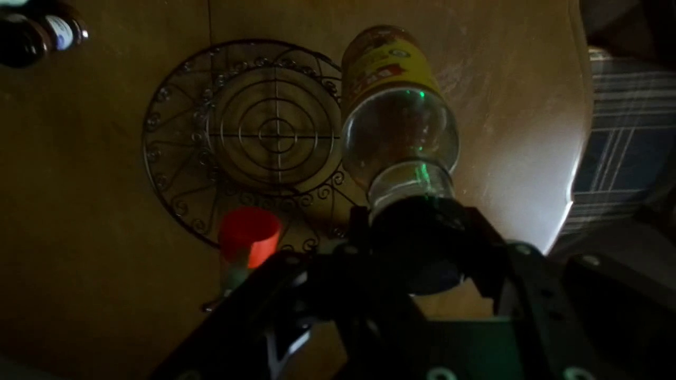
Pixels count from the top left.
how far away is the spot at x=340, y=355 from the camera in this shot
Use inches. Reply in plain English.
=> The range from the camera to the spot at x=340, y=355 is 33.3 inches.
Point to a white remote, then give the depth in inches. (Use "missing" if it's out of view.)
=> missing
